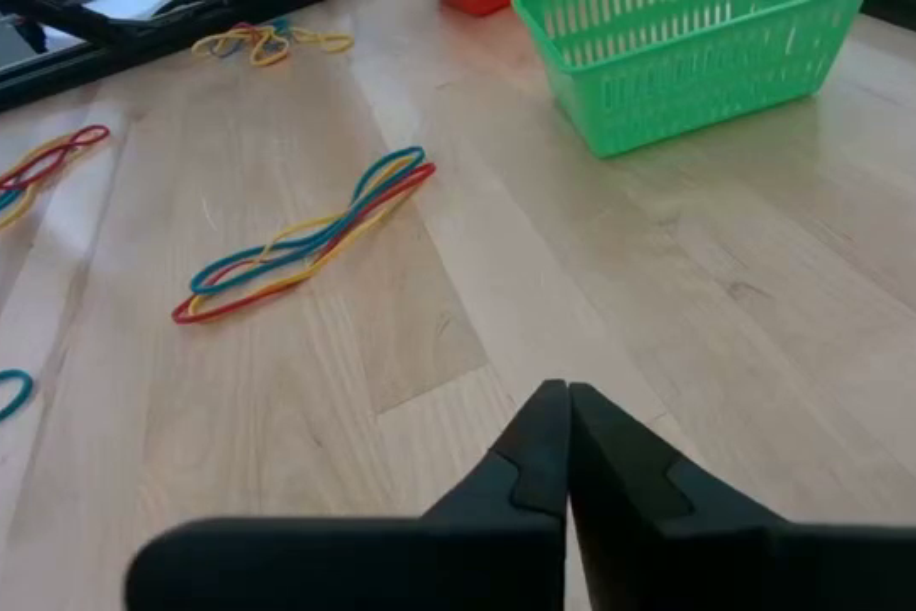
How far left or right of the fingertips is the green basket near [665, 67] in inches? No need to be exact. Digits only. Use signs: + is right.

2

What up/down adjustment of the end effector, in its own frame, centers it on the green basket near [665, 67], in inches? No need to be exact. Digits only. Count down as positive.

-3

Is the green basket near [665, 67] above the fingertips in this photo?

yes

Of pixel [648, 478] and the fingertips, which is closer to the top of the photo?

the fingertips

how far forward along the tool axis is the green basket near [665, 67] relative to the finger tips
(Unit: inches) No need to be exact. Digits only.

7

